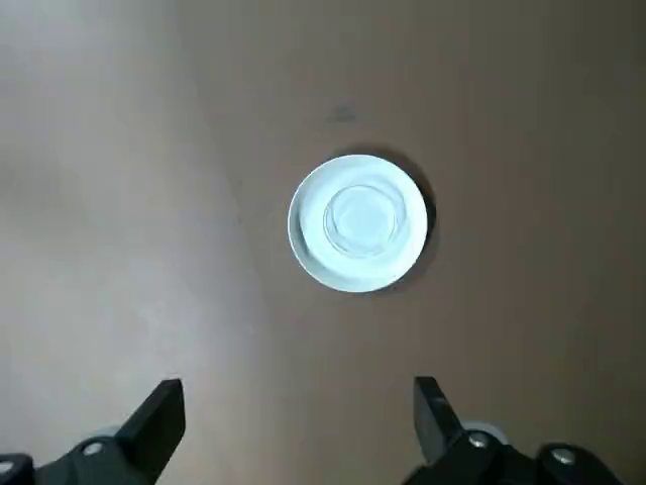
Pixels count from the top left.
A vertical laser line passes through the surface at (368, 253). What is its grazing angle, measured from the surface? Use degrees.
Approx. 88 deg.
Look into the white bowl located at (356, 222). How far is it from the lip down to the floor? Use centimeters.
Approx. 1.3 centimeters.
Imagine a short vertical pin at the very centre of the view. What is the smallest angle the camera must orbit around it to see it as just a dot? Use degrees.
Approx. 12 deg.
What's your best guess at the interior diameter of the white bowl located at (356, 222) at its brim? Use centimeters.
Approx. 17.4 centimeters.
